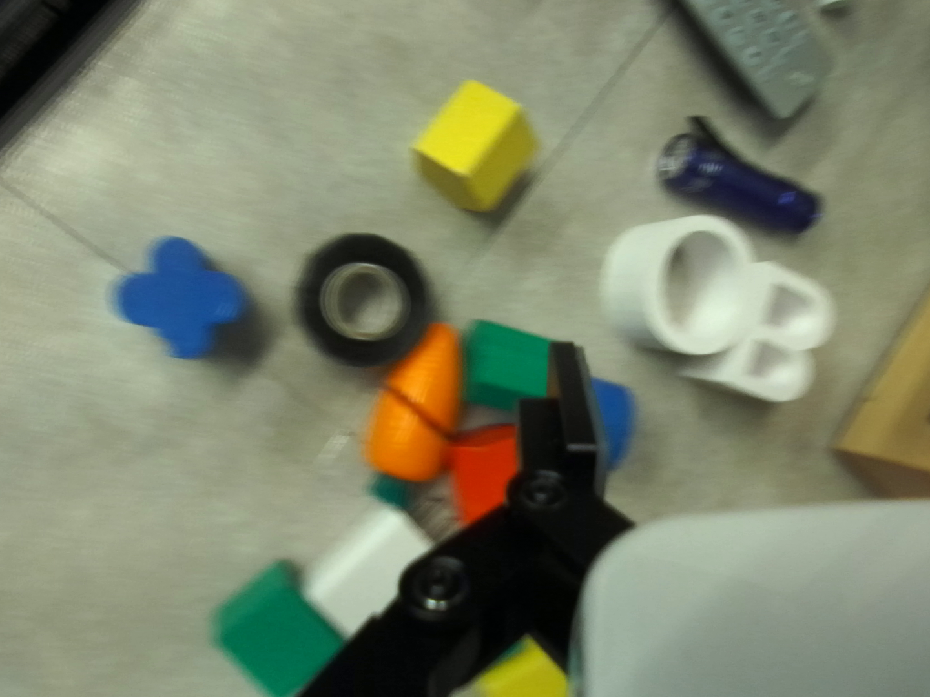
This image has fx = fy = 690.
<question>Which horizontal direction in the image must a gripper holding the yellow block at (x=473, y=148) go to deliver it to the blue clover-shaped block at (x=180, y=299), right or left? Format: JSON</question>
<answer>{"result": "left"}</answer>
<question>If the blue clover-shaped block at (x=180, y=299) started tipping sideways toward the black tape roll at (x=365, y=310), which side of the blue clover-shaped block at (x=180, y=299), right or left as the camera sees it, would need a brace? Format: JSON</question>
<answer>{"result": "right"}</answer>
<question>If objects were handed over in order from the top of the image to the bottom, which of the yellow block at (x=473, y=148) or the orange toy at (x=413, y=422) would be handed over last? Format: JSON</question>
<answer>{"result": "the orange toy"}</answer>
